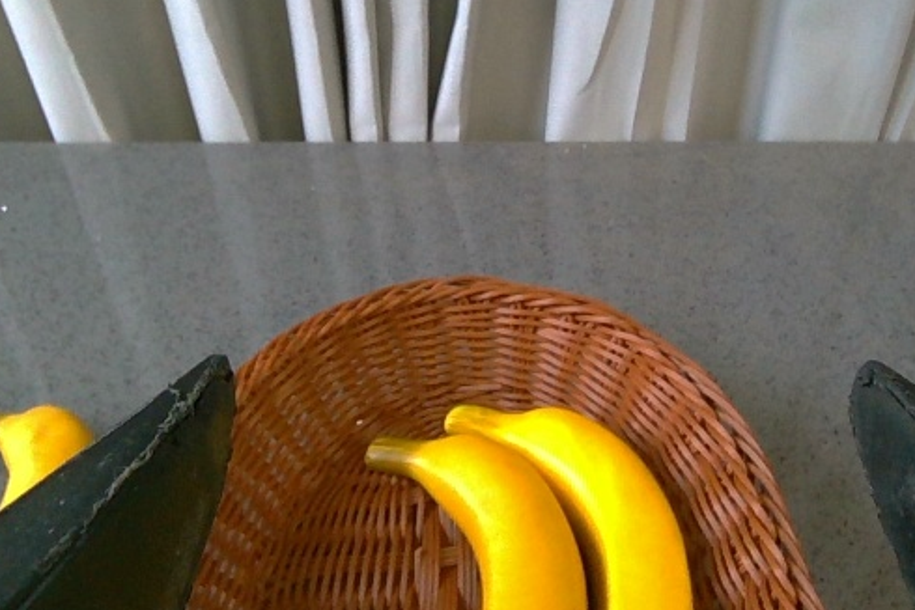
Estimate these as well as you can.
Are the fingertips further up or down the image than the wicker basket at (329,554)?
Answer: Up
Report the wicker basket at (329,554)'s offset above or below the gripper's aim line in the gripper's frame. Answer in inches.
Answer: 8.7 in down
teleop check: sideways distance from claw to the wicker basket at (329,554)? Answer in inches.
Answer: 2.9 in left
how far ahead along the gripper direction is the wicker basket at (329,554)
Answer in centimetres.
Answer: About 12.9 cm
